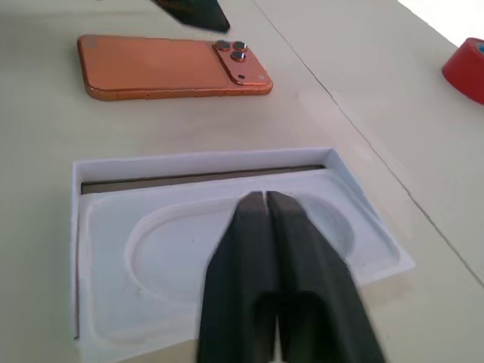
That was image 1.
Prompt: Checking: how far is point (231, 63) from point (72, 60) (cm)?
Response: 14.2 centimetres

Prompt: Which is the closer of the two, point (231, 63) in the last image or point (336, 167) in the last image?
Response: Point (336, 167) in the last image

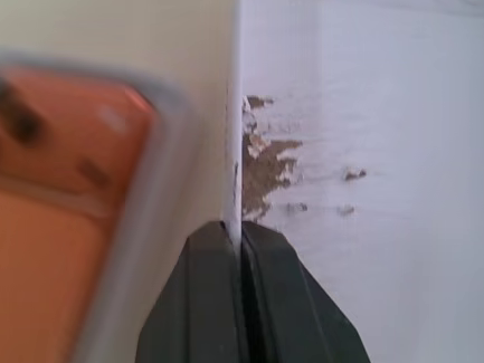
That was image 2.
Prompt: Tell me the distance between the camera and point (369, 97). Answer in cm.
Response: 13.2 centimetres

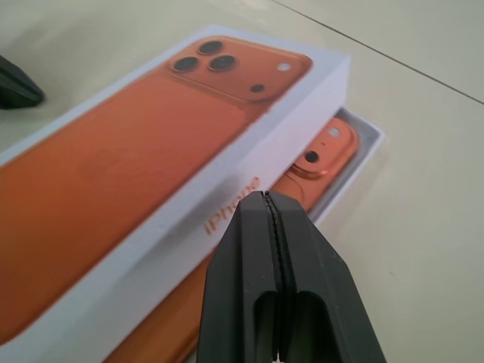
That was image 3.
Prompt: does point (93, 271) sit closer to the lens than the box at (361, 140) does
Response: Yes

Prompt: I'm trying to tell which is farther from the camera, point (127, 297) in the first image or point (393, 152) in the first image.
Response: Point (393, 152) in the first image

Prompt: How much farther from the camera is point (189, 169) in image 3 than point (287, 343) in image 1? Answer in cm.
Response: 4.5 centimetres

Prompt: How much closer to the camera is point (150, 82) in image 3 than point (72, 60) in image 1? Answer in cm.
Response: 10.3 centimetres

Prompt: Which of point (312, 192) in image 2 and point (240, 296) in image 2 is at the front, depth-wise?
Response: Point (240, 296) in image 2

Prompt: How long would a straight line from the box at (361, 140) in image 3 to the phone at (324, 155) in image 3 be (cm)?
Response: 3.3 centimetres

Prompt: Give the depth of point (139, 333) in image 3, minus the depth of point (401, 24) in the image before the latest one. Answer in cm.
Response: -3.9 centimetres

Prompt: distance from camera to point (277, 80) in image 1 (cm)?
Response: 32.9 centimetres

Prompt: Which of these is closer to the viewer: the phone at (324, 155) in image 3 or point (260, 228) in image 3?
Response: Point (260, 228) in image 3

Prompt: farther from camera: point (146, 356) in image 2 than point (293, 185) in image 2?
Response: No

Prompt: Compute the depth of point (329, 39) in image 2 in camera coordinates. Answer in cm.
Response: 13.3 centimetres

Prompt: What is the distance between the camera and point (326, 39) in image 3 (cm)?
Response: 24.2 centimetres

